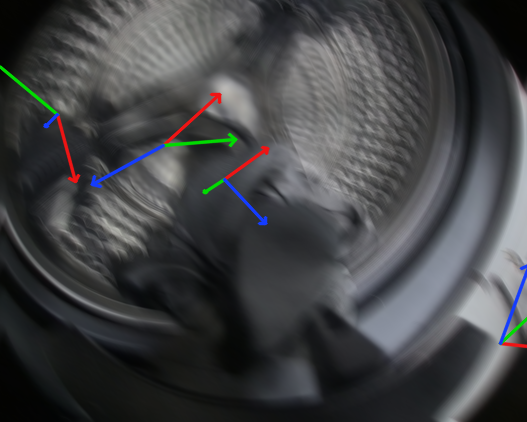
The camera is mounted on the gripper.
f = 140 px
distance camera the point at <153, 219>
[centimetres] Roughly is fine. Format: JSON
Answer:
{"answer_cm": 22}
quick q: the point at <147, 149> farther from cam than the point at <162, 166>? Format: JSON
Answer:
{"answer": false}
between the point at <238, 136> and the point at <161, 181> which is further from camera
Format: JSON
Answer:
{"answer": "point at <161, 181>"}
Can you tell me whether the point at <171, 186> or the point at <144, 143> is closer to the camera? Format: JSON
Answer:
{"answer": "point at <144, 143>"}
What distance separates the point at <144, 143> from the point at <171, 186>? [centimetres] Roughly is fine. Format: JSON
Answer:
{"answer_cm": 9}
